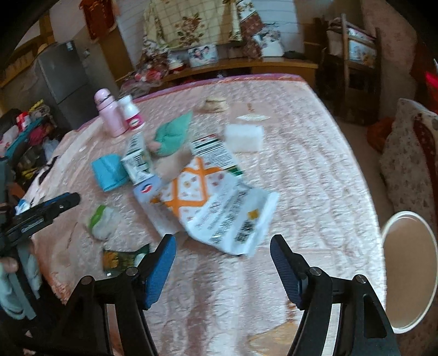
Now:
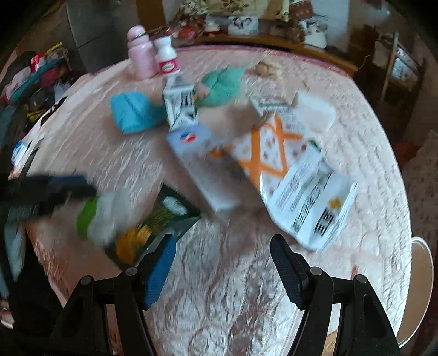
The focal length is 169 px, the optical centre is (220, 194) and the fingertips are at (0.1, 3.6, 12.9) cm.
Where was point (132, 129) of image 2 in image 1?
[110, 187]
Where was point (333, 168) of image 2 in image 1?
[251, 186]
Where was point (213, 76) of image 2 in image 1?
[161, 131]
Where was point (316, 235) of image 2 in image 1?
[237, 243]
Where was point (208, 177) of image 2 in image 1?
[158, 215]
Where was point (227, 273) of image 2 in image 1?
[178, 279]
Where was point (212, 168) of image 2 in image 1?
[159, 209]
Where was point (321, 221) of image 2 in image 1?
[241, 231]
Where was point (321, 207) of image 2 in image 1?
[241, 219]
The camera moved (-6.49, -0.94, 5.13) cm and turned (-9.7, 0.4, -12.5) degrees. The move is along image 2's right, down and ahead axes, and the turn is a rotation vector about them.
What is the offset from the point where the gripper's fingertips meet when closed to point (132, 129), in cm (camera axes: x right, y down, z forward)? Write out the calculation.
Match in image 1: (110, 187)
Lens distortion: too large to triangulate
Depth by eye ≈ 17.8 cm
Right of the camera ≈ -10.8 cm
Down from the camera ≈ -8.1 cm
Offset = (right, down, depth) - fingertips = (-10.8, -8.1, 17.8) - (0.1, 3.6, 12.9) = (-10.9, -11.7, 4.9) cm
Is that point where the fingertips would close? no
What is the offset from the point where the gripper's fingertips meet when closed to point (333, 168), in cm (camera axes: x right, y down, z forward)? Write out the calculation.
Match in image 1: (251, 186)
Lens distortion: too large to triangulate
Depth by eye ≈ 12.5 cm
Right of the camera ≈ 10.0 cm
Down from the camera ≈ -2.3 cm
Offset = (right, down, depth) - fingertips = (10.0, -2.3, 12.5) - (0.1, 3.6, 12.9) = (9.9, -5.9, -0.4) cm
Is that point where the fingertips would close? no
